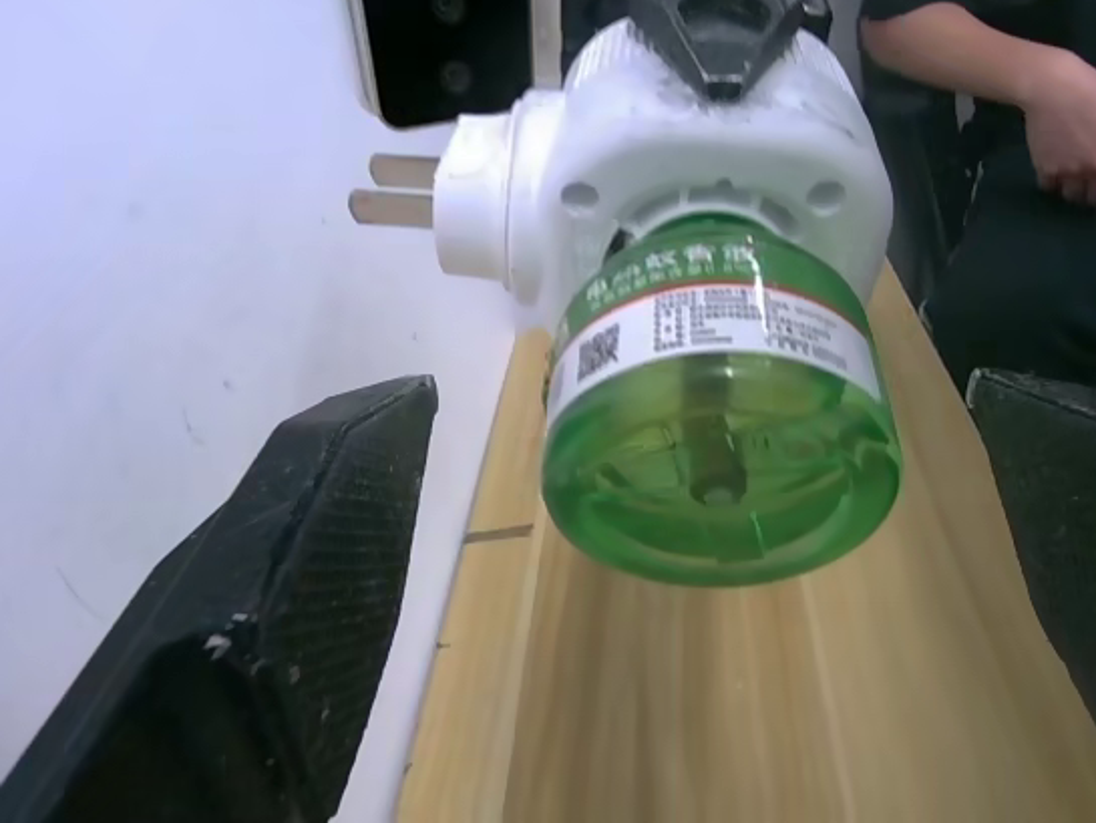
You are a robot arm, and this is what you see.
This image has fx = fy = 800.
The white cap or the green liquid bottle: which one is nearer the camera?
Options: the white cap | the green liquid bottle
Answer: the green liquid bottle
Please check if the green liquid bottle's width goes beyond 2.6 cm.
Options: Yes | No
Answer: Yes
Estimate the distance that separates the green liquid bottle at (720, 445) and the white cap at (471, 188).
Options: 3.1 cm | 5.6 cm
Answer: 5.6 cm
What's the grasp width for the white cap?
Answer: 1.1 cm
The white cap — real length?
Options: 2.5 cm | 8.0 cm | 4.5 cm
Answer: 2.5 cm
